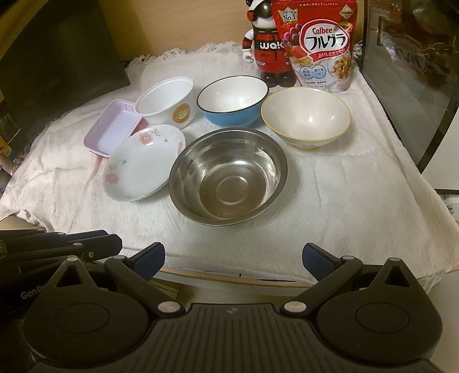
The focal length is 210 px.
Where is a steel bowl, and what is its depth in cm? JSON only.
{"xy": [227, 174], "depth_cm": 35.2}
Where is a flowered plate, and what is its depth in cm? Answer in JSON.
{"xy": [143, 163], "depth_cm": 40.8}
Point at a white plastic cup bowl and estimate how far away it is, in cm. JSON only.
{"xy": [166, 99], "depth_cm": 47.9}
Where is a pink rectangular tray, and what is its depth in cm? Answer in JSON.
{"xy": [112, 130], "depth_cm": 47.4}
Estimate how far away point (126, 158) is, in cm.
41.6
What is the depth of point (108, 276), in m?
0.072
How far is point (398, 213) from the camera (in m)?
0.248
